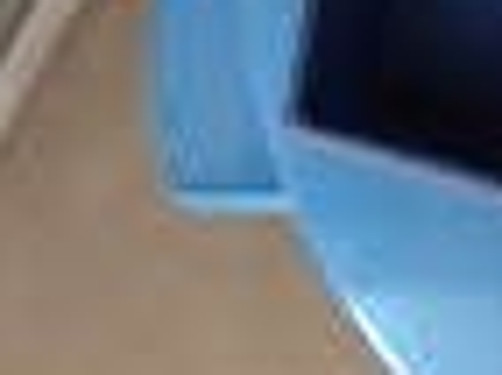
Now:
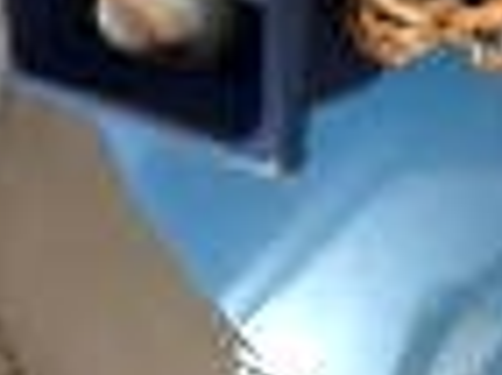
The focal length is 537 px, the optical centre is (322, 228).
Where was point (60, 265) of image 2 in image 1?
[32, 326]
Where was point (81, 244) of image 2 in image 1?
[62, 307]
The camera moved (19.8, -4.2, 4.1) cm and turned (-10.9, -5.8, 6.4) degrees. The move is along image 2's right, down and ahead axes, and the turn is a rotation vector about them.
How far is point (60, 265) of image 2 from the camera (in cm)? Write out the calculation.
In image 1: (32, 326)
Lens distortion: too large to triangulate
Depth ≈ 253.3 cm
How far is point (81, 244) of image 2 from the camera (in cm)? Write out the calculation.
In image 1: (62, 307)
Lens distortion: too large to triangulate
Depth ≈ 227.6 cm
